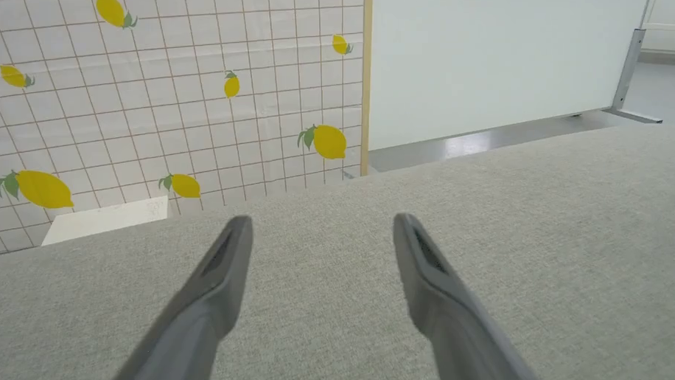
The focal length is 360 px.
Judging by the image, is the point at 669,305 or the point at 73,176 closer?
the point at 669,305

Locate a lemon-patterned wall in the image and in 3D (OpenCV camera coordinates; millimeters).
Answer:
(60,95), at (-500, -172, 611)

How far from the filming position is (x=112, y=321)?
0.182 meters

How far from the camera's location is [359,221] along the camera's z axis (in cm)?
27.7

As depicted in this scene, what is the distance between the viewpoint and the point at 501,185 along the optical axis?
1.090ft

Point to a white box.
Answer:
[107, 220]

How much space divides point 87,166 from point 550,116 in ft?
4.922

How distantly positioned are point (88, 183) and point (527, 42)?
1312mm

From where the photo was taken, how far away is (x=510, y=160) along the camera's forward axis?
1.293ft

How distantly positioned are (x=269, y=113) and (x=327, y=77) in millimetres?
149

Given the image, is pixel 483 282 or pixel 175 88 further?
pixel 175 88

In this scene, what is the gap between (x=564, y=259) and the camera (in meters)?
0.227

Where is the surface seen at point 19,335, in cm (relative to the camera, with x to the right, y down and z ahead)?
(-17.0, 7.8, 17.3)

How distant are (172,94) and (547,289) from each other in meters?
0.698

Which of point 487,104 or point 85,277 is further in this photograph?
point 487,104

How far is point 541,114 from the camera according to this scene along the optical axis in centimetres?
139.0

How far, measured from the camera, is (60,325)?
17.9 centimetres

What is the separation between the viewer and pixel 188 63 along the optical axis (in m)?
0.678

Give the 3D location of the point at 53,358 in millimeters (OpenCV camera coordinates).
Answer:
(-138, 82, 160)
